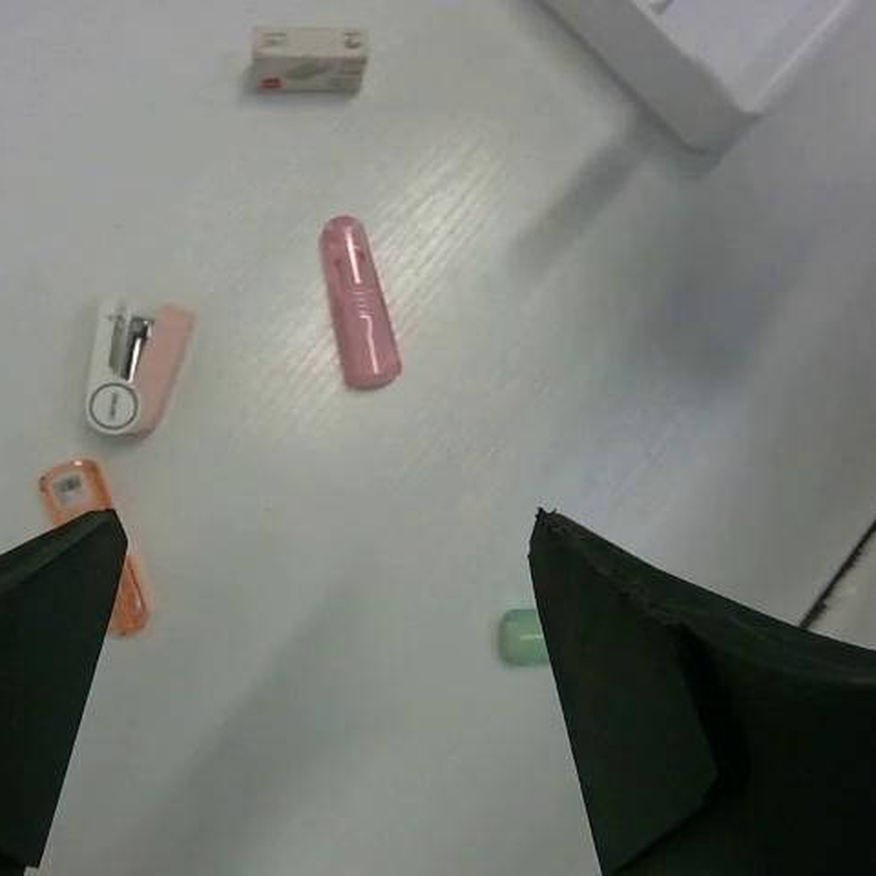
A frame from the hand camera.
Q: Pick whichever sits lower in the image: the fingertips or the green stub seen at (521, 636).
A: the green stub seen at (521, 636)
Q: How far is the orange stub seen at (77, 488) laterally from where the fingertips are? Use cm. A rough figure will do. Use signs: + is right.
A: -12
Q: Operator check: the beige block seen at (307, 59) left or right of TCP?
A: left
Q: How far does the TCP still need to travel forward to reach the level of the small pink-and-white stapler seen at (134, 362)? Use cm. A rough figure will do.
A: 15
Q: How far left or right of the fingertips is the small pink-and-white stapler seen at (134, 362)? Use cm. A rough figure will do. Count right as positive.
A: -9
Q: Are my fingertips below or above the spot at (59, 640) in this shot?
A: above
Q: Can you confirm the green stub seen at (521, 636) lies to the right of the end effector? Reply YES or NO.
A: YES
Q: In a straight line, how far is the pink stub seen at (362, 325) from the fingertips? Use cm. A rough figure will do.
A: 21
